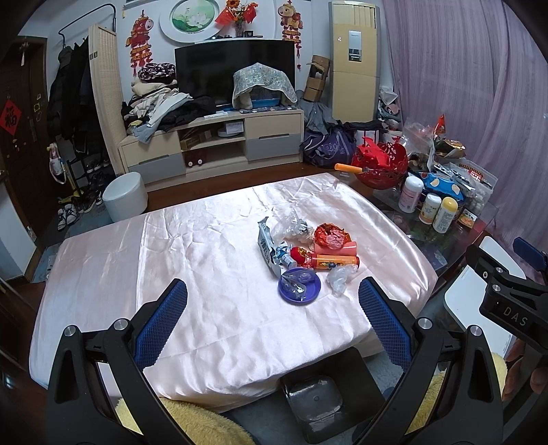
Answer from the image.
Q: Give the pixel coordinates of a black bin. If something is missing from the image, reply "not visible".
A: (313, 399)
